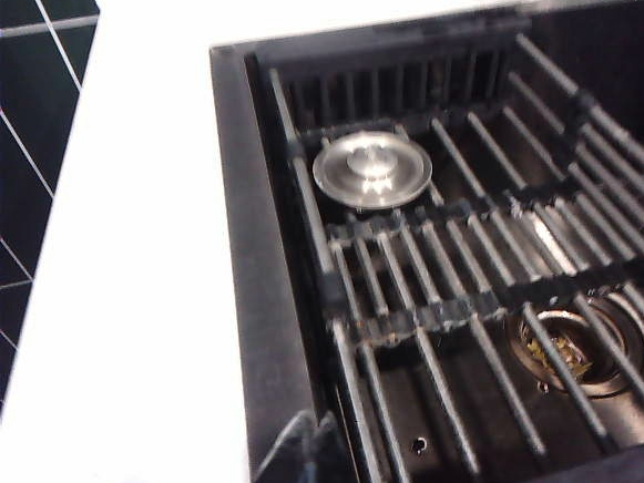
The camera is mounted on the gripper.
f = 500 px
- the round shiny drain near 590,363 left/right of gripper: right
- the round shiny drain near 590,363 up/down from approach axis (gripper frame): 23.2 cm down
